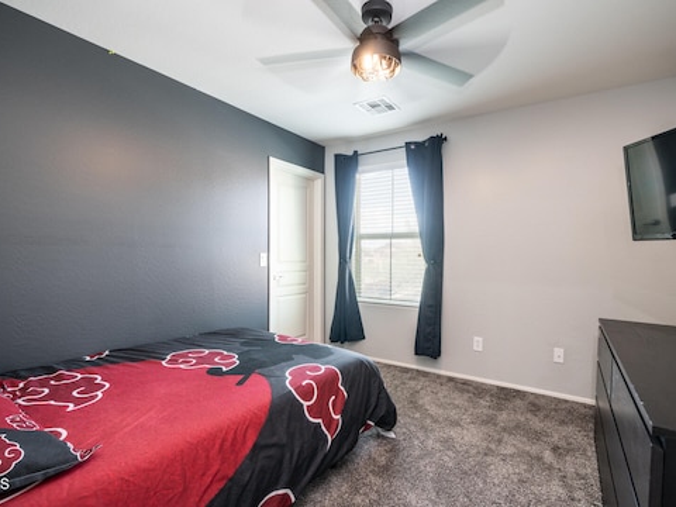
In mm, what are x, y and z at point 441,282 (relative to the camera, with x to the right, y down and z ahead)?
(1032, 280, 2933)

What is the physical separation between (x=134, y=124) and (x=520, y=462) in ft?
10.6

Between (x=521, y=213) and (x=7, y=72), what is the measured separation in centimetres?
342

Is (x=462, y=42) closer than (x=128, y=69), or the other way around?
(x=462, y=42)

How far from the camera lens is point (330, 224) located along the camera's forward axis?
3749 mm

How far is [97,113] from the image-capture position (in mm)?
2136

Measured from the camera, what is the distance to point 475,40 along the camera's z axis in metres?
1.72

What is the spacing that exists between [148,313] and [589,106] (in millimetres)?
3638

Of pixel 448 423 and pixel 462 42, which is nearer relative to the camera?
pixel 462 42

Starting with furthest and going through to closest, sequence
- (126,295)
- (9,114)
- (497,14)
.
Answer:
(126,295)
(9,114)
(497,14)

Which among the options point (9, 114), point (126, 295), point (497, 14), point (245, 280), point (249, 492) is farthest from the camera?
point (245, 280)

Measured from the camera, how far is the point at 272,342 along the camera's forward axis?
223 cm

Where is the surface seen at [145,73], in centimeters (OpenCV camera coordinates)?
(-130, -125, 234)

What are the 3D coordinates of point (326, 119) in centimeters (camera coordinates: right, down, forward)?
(-8, -128, 301)

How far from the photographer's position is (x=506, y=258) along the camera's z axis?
2.62m

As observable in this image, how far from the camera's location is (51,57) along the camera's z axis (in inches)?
77.3

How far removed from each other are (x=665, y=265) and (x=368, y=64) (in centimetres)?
246

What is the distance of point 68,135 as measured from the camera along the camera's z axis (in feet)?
6.65

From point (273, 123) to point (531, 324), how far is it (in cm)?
305

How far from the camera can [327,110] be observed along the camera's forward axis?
2812mm

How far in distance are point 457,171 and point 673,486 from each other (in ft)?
8.63

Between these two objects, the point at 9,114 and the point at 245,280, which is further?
the point at 245,280

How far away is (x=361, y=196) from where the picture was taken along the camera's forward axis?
3.59m
